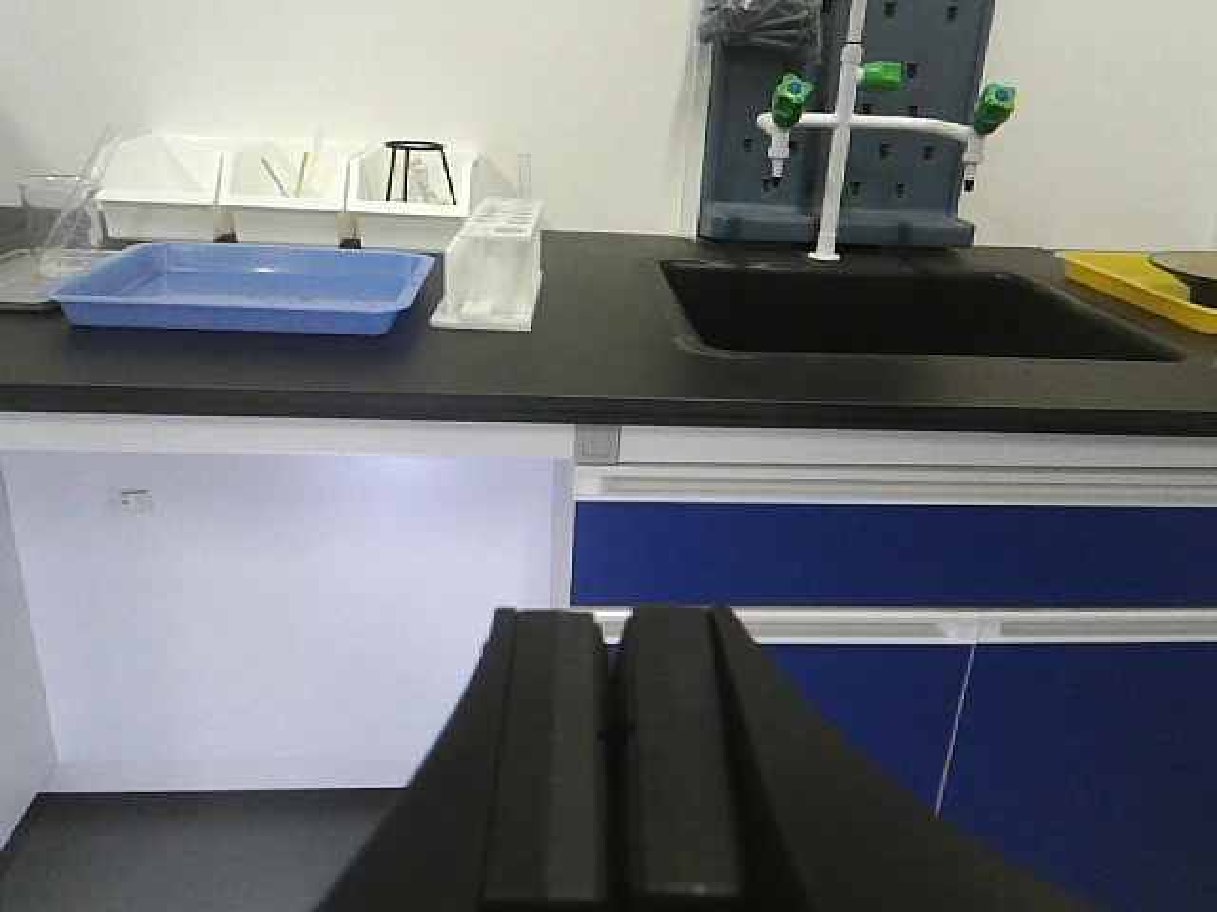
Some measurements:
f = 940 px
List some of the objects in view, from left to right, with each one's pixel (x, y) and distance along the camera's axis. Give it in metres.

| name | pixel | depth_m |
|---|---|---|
| clear beaker | [63, 228] | 0.994 |
| white plastic bin | [154, 187] | 1.337 |
| blue plastic tray | [160, 285] | 1.027 |
| white plastic bin | [278, 190] | 1.313 |
| white plastic bin | [428, 227] | 1.233 |
| white plastic bin | [493, 274] | 0.940 |
| blue cabinet | [624, 551] | 0.845 |
| black sink | [837, 308] | 1.312 |
| white lab faucet | [997, 101] | 1.080 |
| blue cabinet | [1092, 766] | 0.976 |
| yellow tray | [1132, 278] | 1.245 |

